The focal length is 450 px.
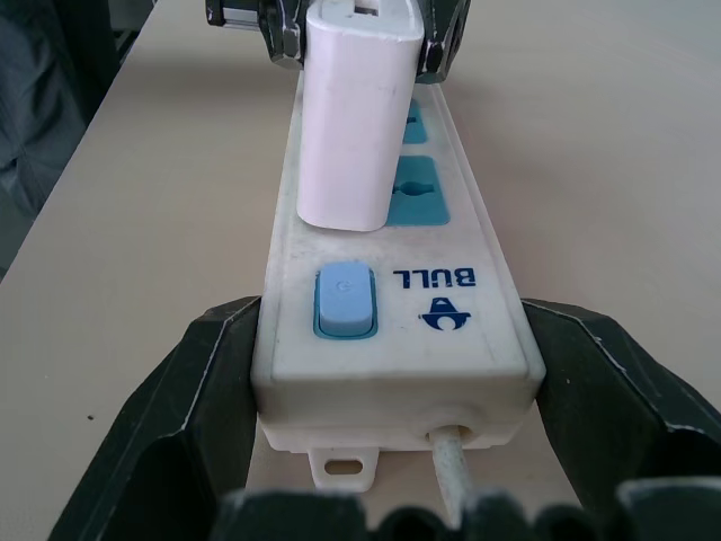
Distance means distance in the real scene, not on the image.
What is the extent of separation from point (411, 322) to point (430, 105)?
0.324ft

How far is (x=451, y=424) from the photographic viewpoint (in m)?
0.088

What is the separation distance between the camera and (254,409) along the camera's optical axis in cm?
8.3

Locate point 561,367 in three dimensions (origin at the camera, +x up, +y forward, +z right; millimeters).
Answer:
(-17, 77, 36)

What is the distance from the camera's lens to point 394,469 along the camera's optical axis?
11.0 centimetres

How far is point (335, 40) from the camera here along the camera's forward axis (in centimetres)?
8.1

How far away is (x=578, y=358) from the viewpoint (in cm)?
7.3

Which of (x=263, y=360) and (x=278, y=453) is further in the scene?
(x=278, y=453)

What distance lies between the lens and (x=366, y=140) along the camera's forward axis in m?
0.092

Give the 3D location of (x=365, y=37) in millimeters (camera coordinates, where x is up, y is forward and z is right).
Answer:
(43, 82, 2)

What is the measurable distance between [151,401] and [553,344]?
0.068 m

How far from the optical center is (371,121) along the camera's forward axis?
0.089 meters

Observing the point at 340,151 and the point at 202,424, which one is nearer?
the point at 202,424

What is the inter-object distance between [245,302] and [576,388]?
6.2 cm

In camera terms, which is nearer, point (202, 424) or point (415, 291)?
point (202, 424)

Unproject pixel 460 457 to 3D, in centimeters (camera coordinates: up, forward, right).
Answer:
(-3.5, 8.2, 2.0)

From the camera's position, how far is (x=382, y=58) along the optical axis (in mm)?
84

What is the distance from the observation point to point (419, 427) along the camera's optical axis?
8.9 cm

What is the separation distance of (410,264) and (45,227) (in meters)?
0.134
